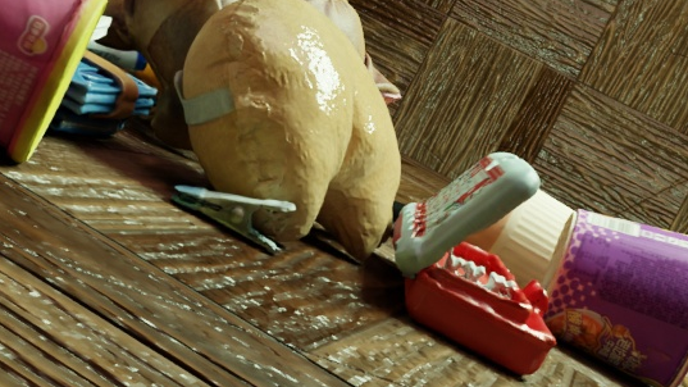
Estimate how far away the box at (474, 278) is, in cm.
64.2
